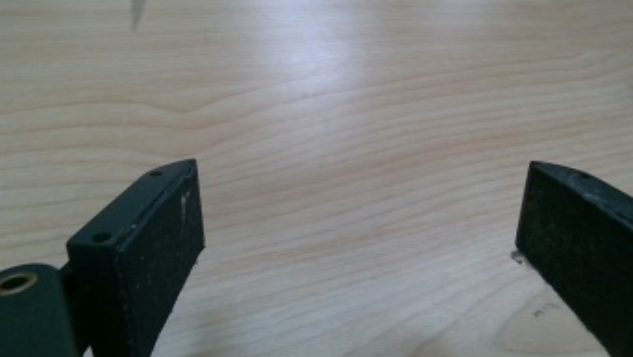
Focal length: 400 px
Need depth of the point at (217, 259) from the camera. 12.5 centimeters
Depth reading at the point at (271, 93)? 17.7 centimeters
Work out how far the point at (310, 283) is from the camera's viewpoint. 12.2 centimeters
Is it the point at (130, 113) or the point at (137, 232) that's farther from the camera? the point at (130, 113)
